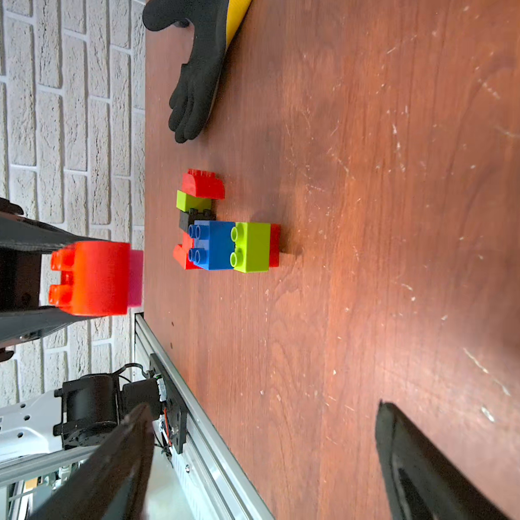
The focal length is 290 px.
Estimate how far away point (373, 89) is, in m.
0.152
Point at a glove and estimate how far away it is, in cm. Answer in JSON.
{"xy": [216, 17], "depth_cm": 27.4}
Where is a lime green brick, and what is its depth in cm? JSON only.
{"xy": [251, 233], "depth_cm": 19.2}
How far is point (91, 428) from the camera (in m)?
0.407
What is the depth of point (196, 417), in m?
0.383
